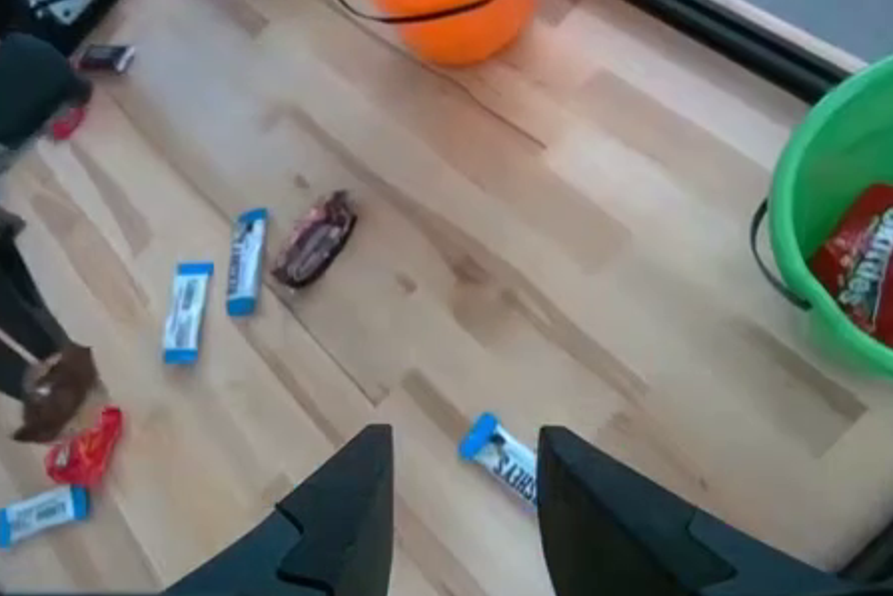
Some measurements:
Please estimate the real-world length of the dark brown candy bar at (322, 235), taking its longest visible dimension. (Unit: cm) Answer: approx. 8.7 centimeters
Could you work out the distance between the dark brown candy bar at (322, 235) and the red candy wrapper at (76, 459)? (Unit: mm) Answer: approx. 280 millimeters
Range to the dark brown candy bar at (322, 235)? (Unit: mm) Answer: approx. 534 millimeters
